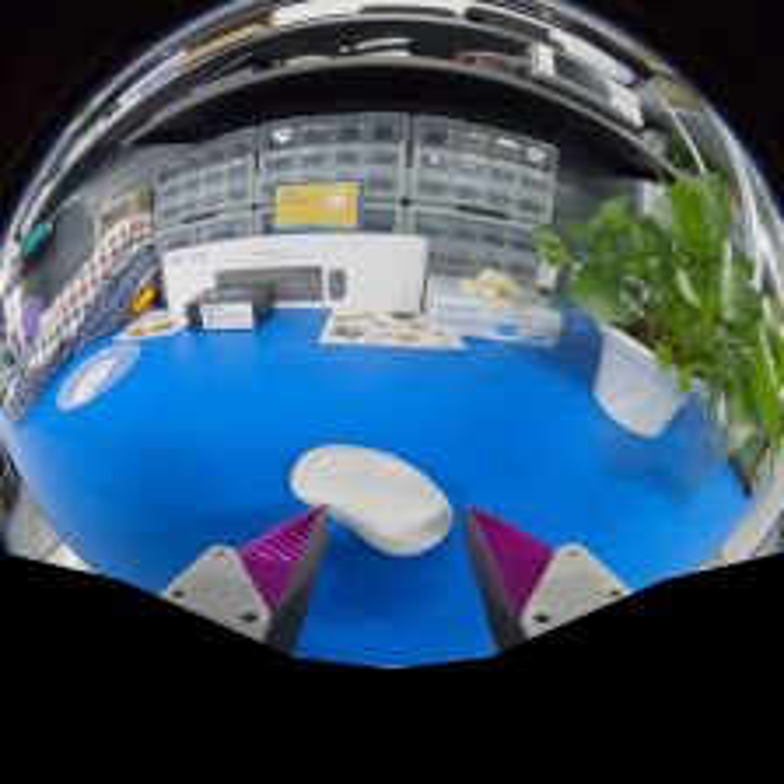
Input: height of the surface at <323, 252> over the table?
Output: Its height is 4 inches.
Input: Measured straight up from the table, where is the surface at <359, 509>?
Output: Its height is 1 inch.
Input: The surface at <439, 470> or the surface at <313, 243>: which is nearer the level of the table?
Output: It's the surface at <439, 470>.
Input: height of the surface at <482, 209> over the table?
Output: Its height is 8 inches.
